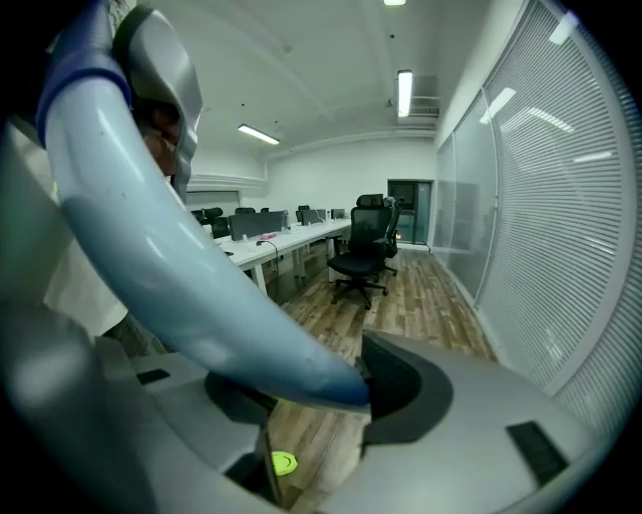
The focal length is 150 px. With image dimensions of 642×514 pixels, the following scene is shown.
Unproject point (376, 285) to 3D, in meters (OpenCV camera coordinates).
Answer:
(0.661, 0.360, 1.824)

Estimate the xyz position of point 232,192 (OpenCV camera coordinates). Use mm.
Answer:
(-3018, -2131, 4326)

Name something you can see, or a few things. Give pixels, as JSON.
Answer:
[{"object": "small green disc", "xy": [283, 463]}, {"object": "pale shaft", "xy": [172, 262]}]

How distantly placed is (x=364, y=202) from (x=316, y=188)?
3.10 m

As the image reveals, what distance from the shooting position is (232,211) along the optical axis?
448.9 centimetres

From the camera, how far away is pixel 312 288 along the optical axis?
6.909ft

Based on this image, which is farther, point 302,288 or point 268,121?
point 268,121

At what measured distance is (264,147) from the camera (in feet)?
13.56

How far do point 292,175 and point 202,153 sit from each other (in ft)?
8.96

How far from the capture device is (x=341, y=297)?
1849 mm

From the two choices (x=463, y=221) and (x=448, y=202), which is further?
(x=448, y=202)

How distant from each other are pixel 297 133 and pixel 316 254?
3.79m

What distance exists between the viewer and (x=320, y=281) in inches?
90.64

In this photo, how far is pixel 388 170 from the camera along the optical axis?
3605 mm

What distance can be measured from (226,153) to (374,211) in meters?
4.34

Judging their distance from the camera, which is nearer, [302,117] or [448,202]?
[448,202]

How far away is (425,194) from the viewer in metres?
3.62

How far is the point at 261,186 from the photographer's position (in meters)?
4.92
